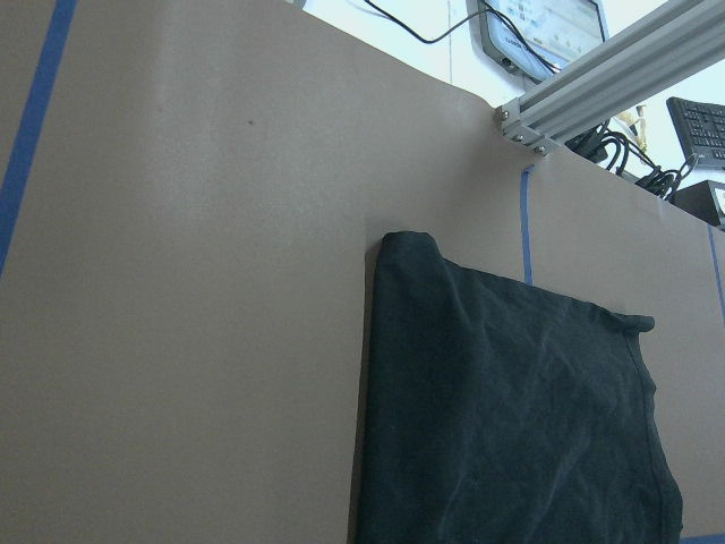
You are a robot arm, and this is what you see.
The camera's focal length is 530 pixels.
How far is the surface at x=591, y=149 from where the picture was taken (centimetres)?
Around 72.2 cm

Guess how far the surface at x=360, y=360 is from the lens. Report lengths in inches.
Around 14.3 in

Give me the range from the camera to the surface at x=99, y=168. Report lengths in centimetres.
Around 29.6 cm

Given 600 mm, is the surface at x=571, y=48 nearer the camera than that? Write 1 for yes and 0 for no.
0

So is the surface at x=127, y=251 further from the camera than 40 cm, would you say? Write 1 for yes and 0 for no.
0

